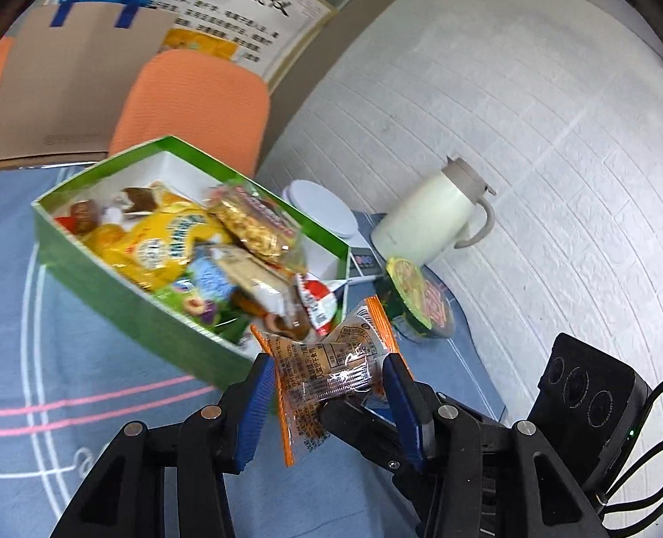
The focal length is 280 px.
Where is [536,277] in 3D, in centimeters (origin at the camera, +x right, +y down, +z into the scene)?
(42.7, 1.1, 45.9)

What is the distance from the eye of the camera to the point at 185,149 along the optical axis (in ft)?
0.940

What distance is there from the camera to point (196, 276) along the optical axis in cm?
16.8

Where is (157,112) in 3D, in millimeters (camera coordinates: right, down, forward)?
(-352, -331, 416)

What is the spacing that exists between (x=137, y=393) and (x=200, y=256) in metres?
0.115

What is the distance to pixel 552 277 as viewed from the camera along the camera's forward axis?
0.435 m

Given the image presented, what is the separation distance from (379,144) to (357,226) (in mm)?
365

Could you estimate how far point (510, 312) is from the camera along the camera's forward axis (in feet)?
1.631

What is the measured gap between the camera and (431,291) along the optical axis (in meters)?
0.473

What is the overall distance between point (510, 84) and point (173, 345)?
0.796 m

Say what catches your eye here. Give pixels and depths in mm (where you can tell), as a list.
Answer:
- counter (37, 376)
- green box (118, 286): 139 mm

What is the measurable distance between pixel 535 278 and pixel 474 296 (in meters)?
0.149

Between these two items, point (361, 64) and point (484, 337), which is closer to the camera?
point (484, 337)

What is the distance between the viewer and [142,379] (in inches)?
6.33

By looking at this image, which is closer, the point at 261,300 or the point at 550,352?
the point at 261,300

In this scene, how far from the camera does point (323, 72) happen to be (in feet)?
2.761

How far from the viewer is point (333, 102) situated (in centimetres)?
82.5

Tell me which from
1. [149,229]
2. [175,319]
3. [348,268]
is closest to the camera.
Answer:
[175,319]
